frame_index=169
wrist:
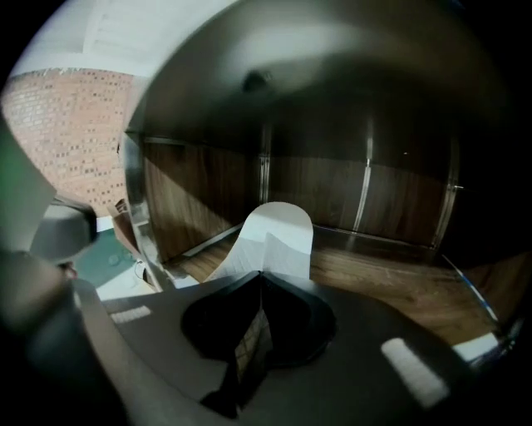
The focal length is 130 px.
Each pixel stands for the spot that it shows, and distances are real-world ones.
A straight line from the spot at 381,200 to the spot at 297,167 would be 30.6 cm long.
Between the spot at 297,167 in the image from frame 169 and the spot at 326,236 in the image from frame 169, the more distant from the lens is the spot at 297,167 in the image from frame 169.
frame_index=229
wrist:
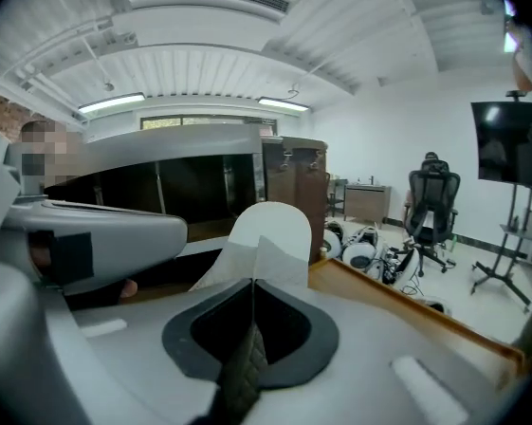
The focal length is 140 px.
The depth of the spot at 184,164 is 64.2 cm.
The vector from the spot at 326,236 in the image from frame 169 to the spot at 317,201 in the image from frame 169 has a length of 12.9 cm.
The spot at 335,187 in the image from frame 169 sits 38.0 cm from the camera.
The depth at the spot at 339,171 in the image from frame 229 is 313.5 cm.
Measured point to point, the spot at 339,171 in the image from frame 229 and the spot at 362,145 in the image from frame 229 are 77.8 cm apart.
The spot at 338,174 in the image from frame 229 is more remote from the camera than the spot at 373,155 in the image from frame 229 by 78.2 cm.
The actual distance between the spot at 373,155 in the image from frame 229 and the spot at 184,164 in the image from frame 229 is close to 322.7 cm.
